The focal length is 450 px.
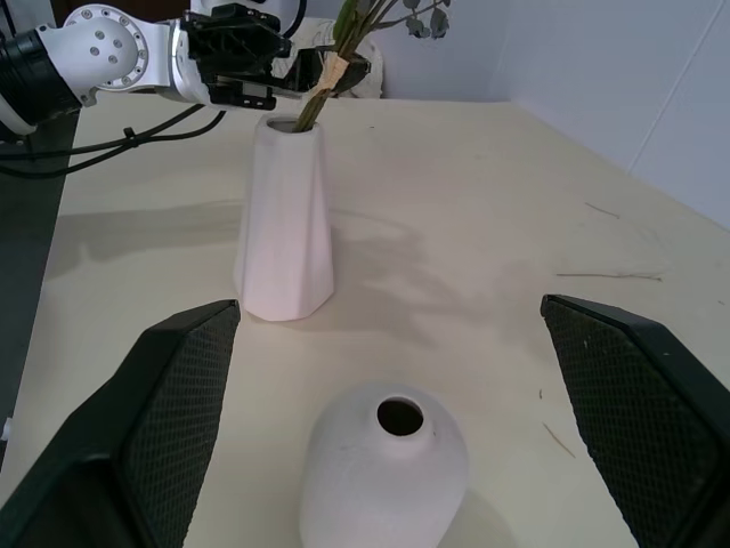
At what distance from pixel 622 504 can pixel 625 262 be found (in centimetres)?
46.3

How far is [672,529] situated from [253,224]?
10.54 inches

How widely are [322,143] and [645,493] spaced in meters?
0.258

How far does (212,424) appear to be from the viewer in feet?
0.275

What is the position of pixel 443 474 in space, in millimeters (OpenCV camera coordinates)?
(32, 76, 169)

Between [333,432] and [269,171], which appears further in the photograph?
[269,171]

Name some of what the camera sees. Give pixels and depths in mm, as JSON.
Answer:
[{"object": "short vase", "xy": [384, 467], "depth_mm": 165}]

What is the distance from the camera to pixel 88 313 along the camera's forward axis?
316mm

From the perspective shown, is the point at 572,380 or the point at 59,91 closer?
the point at 572,380

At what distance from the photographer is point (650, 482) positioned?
0.219 ft

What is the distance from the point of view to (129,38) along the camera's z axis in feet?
0.983

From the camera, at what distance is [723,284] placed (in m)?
0.456

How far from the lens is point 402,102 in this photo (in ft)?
2.535

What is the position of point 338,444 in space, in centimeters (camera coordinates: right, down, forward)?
(-0.8, 6.5, 17.1)

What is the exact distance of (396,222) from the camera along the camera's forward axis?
465 millimetres

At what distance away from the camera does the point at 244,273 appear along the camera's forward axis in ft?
1.034

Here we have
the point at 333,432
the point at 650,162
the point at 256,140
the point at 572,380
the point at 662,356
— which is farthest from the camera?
the point at 650,162

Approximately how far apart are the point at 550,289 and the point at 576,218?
16.3cm
